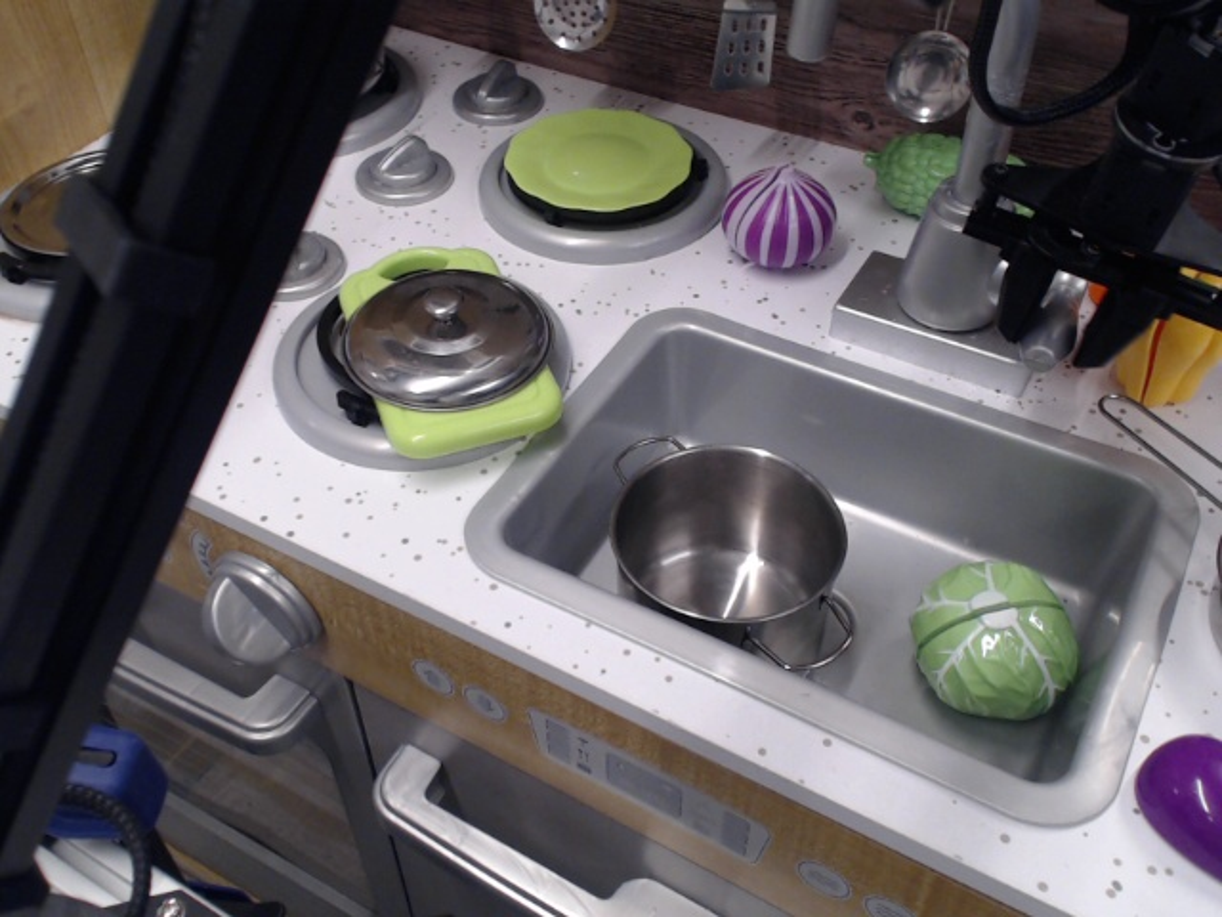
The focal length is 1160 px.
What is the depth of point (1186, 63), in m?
0.364
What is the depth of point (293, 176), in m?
0.153
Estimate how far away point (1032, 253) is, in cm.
43.3
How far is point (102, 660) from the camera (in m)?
0.178
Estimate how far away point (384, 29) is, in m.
0.150
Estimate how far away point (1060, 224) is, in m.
0.434
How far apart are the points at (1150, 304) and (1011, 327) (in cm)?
5.4
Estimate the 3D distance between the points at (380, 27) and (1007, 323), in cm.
36.7
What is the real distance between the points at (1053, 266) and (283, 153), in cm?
35.3
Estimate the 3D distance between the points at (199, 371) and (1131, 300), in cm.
36.9
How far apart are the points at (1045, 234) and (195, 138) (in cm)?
36.6
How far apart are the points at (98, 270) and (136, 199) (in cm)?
1.2
